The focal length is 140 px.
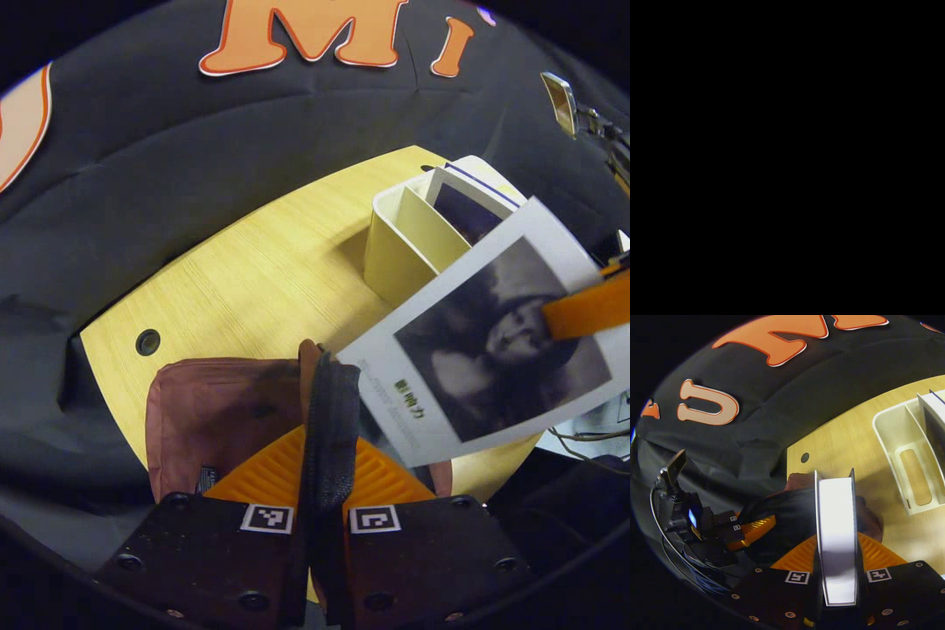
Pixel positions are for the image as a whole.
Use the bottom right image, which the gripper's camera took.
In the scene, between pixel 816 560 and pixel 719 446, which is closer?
pixel 816 560

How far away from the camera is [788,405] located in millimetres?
453

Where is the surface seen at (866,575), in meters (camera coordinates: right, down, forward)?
(0.038, 0.068, 0.050)

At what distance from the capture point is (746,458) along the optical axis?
0.778 m

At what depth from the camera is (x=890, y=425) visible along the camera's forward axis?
23.0cm

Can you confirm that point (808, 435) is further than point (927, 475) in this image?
Yes

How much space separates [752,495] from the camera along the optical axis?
2.479 ft

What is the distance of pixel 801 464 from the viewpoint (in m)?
0.663

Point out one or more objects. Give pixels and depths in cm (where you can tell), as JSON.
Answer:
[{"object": "schoolbag", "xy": [869, 519]}, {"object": "cream bookshelf", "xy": [897, 429], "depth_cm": 23.7}]

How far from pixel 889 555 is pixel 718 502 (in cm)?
72.0

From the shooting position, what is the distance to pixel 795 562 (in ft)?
0.278

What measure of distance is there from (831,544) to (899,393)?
60.5cm

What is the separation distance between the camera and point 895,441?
27.6 centimetres

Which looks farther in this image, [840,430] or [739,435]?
[739,435]

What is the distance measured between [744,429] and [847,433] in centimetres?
44.5

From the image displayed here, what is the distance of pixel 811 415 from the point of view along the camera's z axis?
0.516m

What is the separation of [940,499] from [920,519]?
8.0cm

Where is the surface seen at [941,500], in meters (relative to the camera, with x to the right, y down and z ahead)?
(0.354, 0.077, 0.170)
